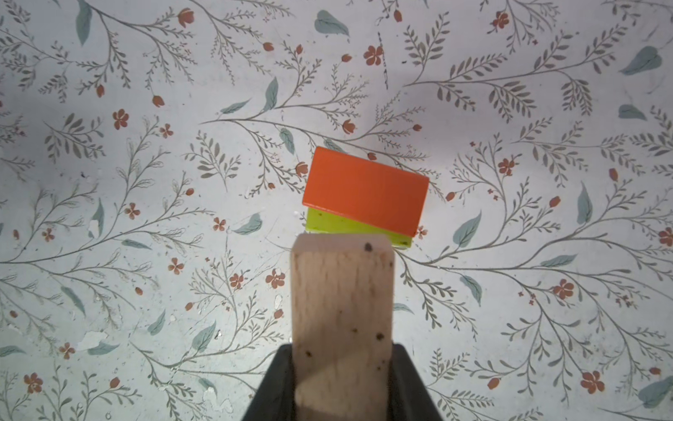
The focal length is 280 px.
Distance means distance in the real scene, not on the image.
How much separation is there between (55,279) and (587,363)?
18.81 inches

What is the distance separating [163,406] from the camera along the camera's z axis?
0.268 m

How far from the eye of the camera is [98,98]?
10.26 inches

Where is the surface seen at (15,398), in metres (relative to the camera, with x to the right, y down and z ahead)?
(-0.306, 0.168, 0.281)

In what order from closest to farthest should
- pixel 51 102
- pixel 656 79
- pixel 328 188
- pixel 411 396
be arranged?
pixel 411 396 < pixel 328 188 < pixel 656 79 < pixel 51 102

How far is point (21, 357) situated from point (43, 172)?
167 millimetres

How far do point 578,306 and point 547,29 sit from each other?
0.708ft

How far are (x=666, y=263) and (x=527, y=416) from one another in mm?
163

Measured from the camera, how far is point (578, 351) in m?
0.233

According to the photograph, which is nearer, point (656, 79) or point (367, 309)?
point (367, 309)

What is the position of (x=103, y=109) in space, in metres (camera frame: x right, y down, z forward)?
(-0.215, -0.087, 0.261)

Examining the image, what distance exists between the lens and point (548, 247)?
0.758 feet

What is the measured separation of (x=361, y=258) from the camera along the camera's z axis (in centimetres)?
7.6

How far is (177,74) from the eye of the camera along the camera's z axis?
253mm

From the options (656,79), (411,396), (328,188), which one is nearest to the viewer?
(411,396)

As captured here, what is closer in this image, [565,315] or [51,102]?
[565,315]

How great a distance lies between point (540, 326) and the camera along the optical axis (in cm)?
23.4

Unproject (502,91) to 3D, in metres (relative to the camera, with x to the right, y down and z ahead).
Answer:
(0.139, -0.093, 0.229)

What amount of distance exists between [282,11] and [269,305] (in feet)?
0.797

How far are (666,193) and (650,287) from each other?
0.238 ft

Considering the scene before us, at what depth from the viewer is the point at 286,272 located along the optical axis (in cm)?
25.2

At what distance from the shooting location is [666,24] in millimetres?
215

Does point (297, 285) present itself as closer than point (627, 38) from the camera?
Yes
